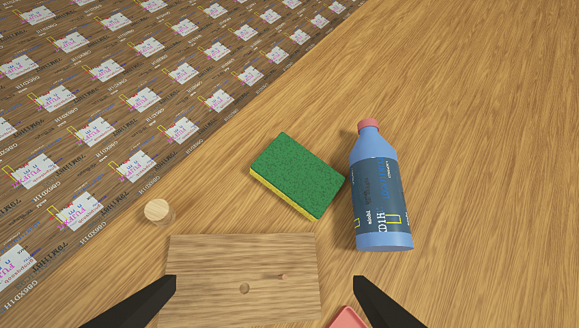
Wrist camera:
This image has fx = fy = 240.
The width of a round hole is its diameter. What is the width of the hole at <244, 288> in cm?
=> 1
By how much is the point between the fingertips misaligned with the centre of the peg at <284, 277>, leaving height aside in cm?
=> 3
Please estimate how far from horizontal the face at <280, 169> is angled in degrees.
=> 0
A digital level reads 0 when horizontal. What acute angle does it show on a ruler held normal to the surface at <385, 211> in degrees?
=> 70
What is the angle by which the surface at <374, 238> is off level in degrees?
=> 49
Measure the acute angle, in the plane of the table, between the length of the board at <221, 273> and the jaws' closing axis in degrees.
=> 3
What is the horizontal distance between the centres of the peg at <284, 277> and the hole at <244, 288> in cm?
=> 4
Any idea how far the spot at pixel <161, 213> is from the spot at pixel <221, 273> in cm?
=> 9
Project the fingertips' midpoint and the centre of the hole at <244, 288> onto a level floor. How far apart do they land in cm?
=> 1
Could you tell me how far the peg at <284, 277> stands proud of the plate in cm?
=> 3
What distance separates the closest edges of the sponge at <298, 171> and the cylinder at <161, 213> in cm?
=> 10
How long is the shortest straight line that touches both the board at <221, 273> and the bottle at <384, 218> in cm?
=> 5
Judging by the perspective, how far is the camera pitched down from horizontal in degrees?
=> 62
